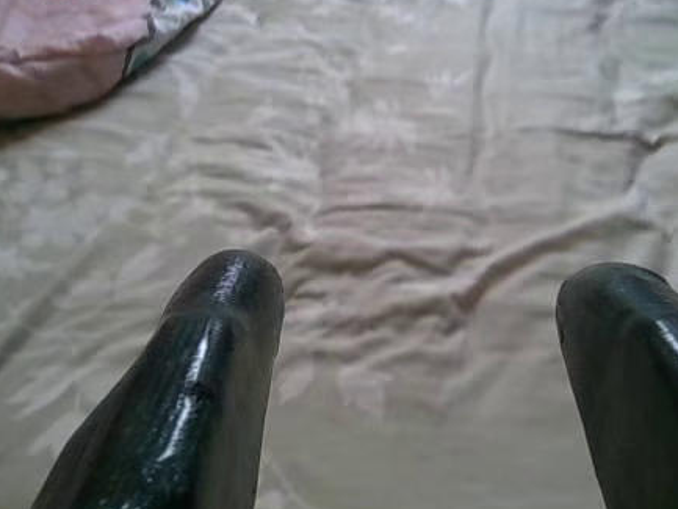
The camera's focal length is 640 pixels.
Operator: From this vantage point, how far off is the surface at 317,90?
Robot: 670 millimetres.
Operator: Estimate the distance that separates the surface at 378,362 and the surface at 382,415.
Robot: 39 millimetres.
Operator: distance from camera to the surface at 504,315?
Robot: 434 millimetres.
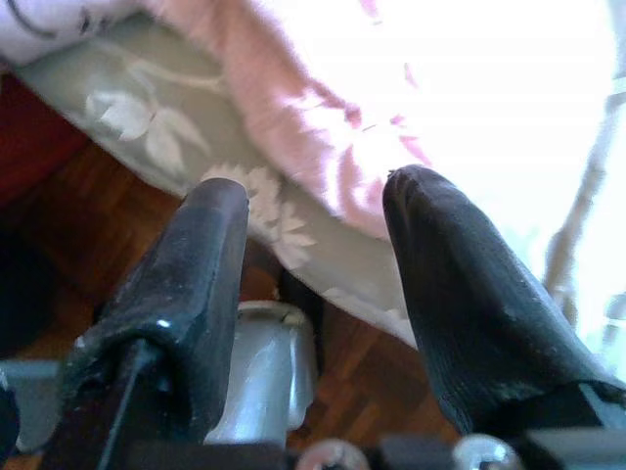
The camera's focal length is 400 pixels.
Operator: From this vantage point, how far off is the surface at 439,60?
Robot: 222 millimetres.
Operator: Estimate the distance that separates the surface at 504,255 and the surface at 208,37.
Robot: 219 millimetres.
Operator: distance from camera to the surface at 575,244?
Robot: 246 millimetres.
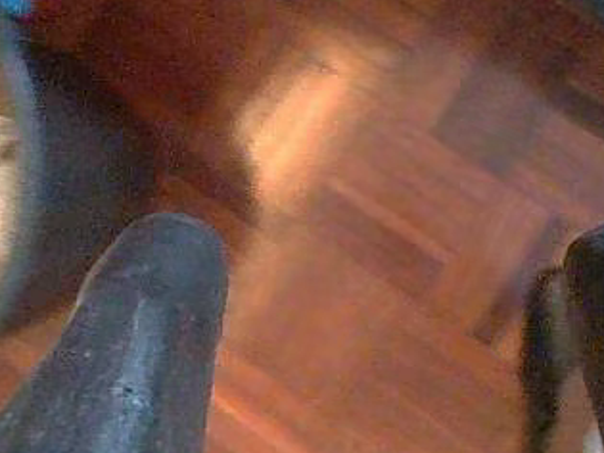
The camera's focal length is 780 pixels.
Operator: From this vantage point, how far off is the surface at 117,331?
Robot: 70 millimetres.
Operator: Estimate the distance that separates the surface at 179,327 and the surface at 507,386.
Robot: 625 millimetres.
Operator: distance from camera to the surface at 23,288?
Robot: 426 millimetres.
